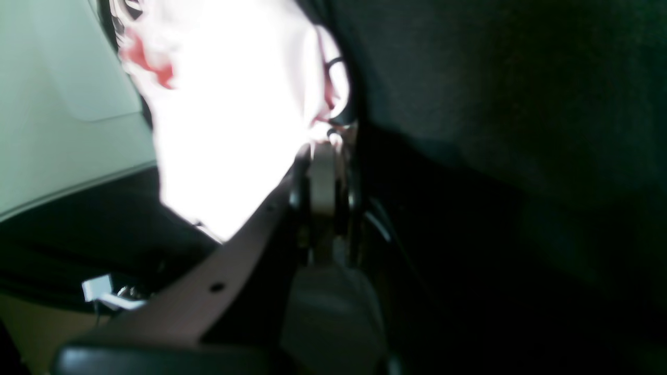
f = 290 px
In this picture, how far from the camera is point x=61, y=198?
Approx. 48.4 cm
Need depth of point x=38, y=24 from the camera.
Approx. 51.7 cm
Check whether the distance from the camera to point x=57, y=265 exceeds 30 cm. Return a boolean.
True
Find the distance between point x=3, y=278 and point x=61, y=198.
Approx. 14.8 cm
What's the camera depth reading for point x=3, y=278?
Approx. 44.7 cm
Looking at this photo, what's the depth of point x=38, y=40?
Approx. 51.3 cm
Find the distance between point x=38, y=40 and point x=107, y=226.
Approx. 36.6 cm
the depth at point x=101, y=188?
Approx. 51.9 cm
